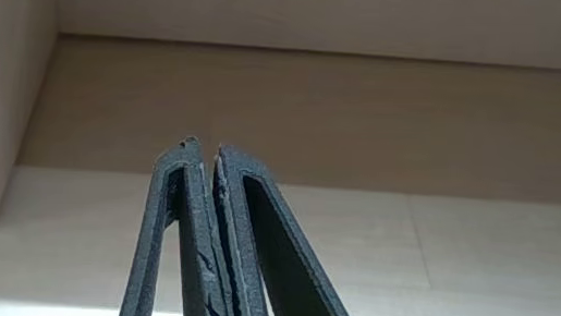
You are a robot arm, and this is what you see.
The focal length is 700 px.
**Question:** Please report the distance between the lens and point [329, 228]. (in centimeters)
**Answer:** 108.0 centimeters

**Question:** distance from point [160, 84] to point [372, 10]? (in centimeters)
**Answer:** 42.6 centimeters

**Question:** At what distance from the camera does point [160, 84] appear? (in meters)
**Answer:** 1.295 meters

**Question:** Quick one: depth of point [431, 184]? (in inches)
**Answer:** 47.1 inches

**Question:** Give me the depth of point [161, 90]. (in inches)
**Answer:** 50.3 inches

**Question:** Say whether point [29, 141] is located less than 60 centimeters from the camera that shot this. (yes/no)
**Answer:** No

